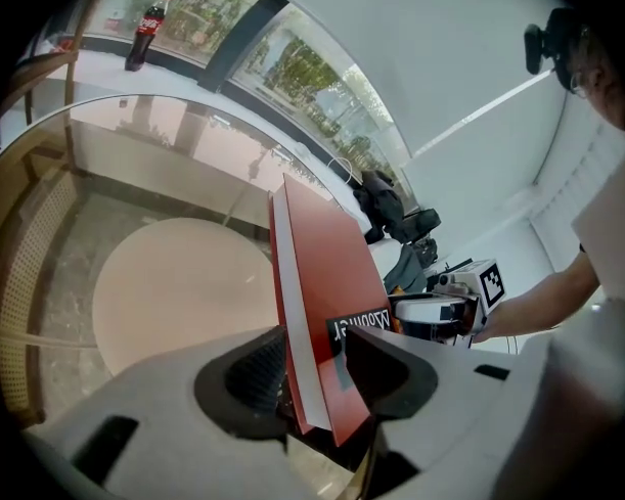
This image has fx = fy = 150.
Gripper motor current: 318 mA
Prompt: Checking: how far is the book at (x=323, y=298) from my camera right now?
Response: about 0.112 meters

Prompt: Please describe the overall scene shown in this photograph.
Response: The photograph shows a bright indoor room viewed through a wide-angle lens, with a gripper holding a red object upright near a round, transparent table. Windows in the background look out onto greenery, and a bottle and some dark items rest along the ledge beneath them. On the right, a person wearing a head-mounted device extends an arm towards another piece of handheld equipment.

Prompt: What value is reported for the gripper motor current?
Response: The reported gripper motor current is 318 mA.

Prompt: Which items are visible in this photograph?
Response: Visible items include a red book, a round glass table, a bottle of dark cola, some dark bags or cloth items, windows, gripper jaws and a handheld device bearing a black-and-white marker.

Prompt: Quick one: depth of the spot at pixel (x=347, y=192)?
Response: about 0.752 meters

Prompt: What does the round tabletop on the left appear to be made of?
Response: Transparent glass

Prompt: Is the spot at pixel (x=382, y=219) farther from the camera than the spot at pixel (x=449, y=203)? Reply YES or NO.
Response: NO

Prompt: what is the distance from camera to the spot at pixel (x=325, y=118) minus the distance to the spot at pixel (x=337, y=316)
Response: about 0.480 meters

